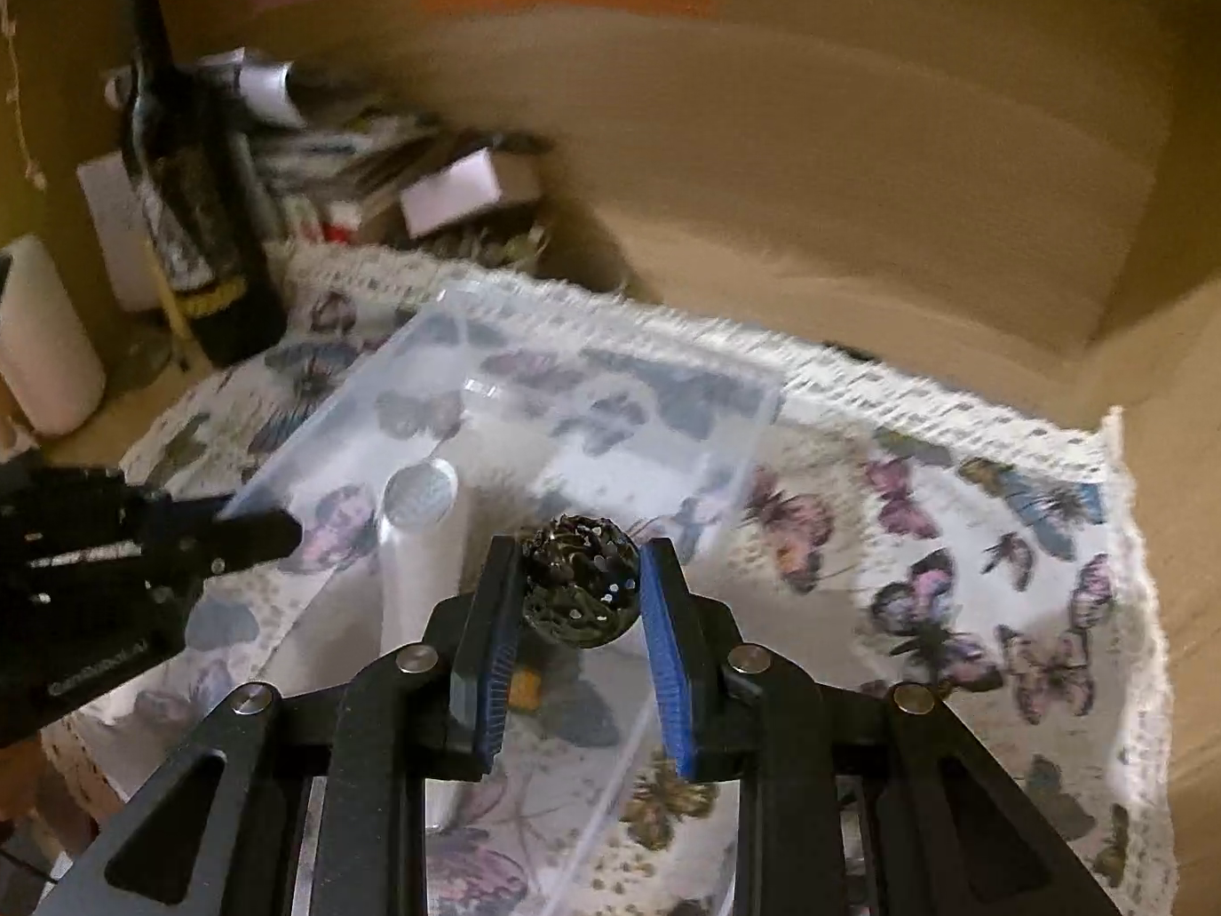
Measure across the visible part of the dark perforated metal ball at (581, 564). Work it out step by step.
Real span ≈ 3.3 cm
Edge pixels: (581, 516), (581, 649)
Span in the image = 649 - 516 = 133 px
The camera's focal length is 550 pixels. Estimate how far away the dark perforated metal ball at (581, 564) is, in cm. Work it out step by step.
Depth = focal length * real span / span in the image = 550 * 3.3 / 133 = 13.6 cm
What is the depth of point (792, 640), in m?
0.208
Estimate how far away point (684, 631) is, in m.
0.088
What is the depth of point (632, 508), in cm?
25.7
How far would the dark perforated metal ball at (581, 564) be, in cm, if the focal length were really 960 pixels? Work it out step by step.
Depth = focal length * real span / span in the image = 960 * 3.3 / 133 = 23.8 cm
